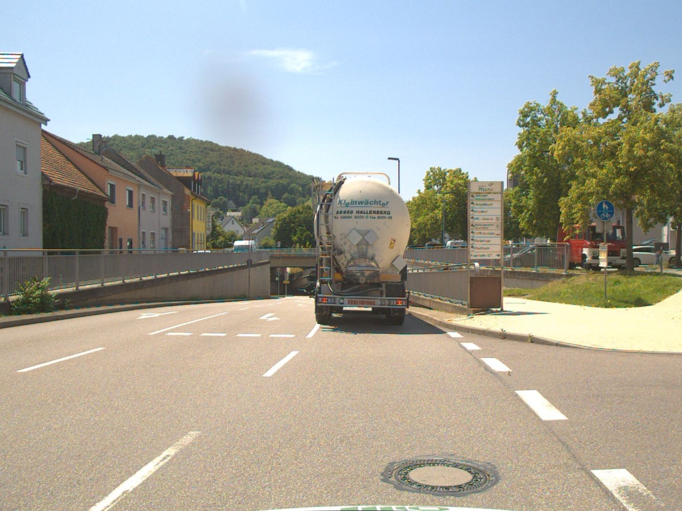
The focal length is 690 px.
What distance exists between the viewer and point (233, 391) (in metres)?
7.99

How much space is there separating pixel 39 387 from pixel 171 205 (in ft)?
202

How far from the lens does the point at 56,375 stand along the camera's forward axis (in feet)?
29.9

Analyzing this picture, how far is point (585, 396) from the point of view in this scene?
750cm

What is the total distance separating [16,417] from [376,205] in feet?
37.8

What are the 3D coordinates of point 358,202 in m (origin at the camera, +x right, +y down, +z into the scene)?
(0.43, -1.26, 17.07)

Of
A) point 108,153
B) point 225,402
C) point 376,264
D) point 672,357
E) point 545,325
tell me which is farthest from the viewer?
point 108,153

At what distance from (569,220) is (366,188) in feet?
61.3

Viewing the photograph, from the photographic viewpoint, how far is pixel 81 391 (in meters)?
8.01

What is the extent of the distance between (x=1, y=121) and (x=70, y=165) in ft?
50.0

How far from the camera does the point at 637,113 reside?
2910cm

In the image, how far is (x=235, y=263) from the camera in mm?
58729

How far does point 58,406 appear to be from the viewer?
712 centimetres

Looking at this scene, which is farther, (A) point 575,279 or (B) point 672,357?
(A) point 575,279

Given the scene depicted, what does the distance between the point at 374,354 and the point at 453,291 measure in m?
13.4

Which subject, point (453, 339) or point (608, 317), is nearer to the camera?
point (453, 339)

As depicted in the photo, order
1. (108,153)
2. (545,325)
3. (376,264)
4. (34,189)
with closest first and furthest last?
(545,325) → (376,264) → (34,189) → (108,153)

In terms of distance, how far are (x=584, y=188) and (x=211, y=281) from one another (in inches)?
1053

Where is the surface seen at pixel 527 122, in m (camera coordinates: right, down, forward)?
(10.81, -7.40, 39.66)

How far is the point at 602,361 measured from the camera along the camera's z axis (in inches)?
404

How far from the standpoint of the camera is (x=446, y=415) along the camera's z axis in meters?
6.64

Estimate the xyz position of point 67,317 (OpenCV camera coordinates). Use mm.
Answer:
(-7591, 1645, 19328)
